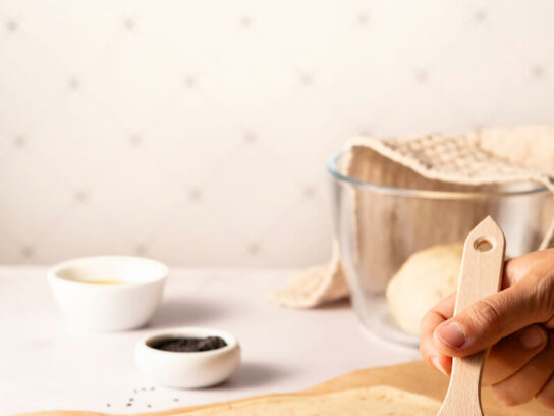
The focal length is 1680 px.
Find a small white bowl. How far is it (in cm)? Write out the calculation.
Pixel: (107, 291)
Edges: (53, 293), (163, 289)
Size in pixels = sqrt((163 - 53)**2 + (293 - 289)**2) = 110 px
Physical size ~ 9.2 cm
Distance = focal length * physical size / size in pixels = 1680 * 9.2 / 110 = 140.5 cm
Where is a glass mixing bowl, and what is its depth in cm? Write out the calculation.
Pixel: (417, 229)
Edges: (341, 255), (552, 197)
Size in pixels = sqrt((552 - 341)**2 + (255 - 197)**2) = 219 px
Physical size ~ 18.0 cm
Distance = focal length * physical size / size in pixels = 1680 * 18.0 / 219 = 138.1 cm
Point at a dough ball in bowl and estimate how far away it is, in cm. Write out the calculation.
Pixel: (424, 283)
Edges: (393, 320), (462, 241)
Size in pixels = sqrt((462 - 393)**2 + (320 - 241)**2) = 105 px
Physical size ~ 8.6 cm
Distance = focal length * physical size / size in pixels = 1680 * 8.6 / 105 = 137.6 cm
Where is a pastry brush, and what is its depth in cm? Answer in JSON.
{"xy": [460, 405], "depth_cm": 106.6}
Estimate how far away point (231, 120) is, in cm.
158.7
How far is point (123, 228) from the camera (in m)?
1.636
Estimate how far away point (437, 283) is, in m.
1.352
